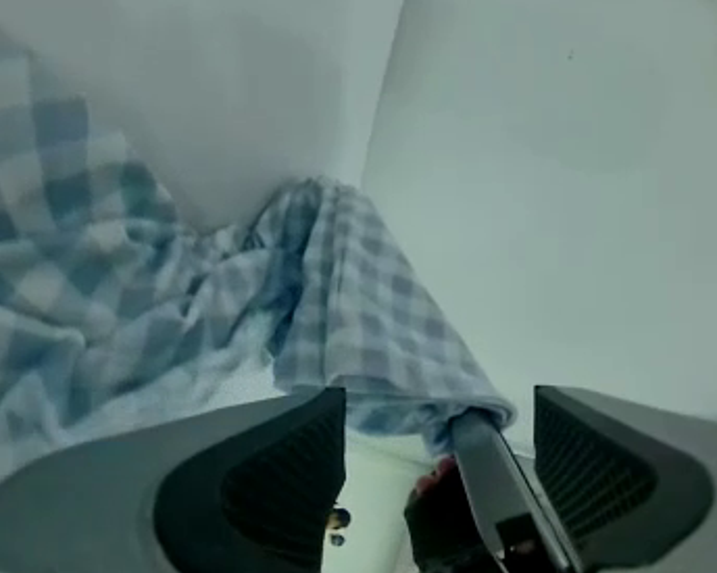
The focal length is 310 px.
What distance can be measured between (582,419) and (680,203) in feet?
1.754

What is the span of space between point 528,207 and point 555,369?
58.1cm

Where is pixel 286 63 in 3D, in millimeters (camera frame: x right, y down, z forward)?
(-56, -145, 185)

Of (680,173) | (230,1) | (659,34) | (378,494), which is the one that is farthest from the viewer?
(378,494)

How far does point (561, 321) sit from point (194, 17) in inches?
30.68

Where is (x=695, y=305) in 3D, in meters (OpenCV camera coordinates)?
(0.690, 0.071, 0.427)

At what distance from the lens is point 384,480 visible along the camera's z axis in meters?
4.414

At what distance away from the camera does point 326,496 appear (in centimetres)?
8.9

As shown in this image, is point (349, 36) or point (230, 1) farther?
point (349, 36)

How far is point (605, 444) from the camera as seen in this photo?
0.161 feet

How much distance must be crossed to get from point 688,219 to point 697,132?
6.38 inches

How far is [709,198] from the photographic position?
0.917 ft

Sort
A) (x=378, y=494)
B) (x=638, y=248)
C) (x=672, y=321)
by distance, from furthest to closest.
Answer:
(x=378, y=494), (x=672, y=321), (x=638, y=248)

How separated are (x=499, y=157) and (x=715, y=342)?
0.749 meters

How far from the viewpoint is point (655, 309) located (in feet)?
1.591

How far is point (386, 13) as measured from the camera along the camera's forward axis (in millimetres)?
255

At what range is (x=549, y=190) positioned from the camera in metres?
0.418

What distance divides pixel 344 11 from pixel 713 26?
43.4 cm

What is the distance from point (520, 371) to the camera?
869mm

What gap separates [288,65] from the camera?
188 mm

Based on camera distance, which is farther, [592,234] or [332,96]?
[592,234]

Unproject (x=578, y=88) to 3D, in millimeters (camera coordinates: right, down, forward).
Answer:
(272, -256, 288)
